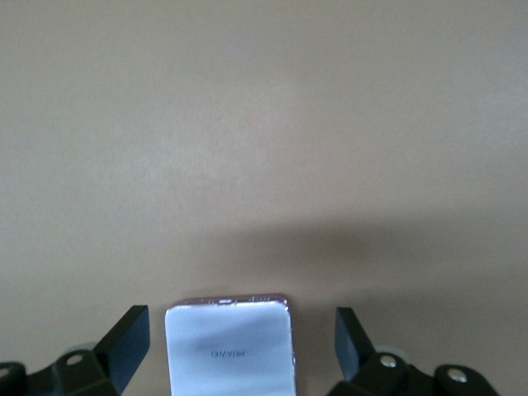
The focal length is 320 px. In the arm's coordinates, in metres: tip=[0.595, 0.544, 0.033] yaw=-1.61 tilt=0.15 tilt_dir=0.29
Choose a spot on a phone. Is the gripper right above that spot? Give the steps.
Phone: pixel (229, 344)
Spot straight below the gripper: (249, 302)
Error right in the picture ≈ -0.012 m
Error up in the picture ≈ -0.025 m
Picture right, in the arm's axes = (cos(yaw), sin(yaw)) = (cos(-1.61), sin(-1.61)) = (-0.039, -0.999)
Picture up, in the arm's axes = (-sin(yaw), cos(yaw)) = (0.999, -0.039)
Move = error right · picture right + error up · picture up = -0.012 · (-0.039, -0.999) + (-0.025) · (0.999, -0.039) = (-0.025, 0.013) m
New position = tip + move = (0.595, 0.544) + (-0.025, 0.013) = (0.570, 0.557) m
Length of the move = √((-0.025)² + 0.013²) = 0.028 m
Lined up (within 0.02 m)? 0.028 ≥ 0.02, so no
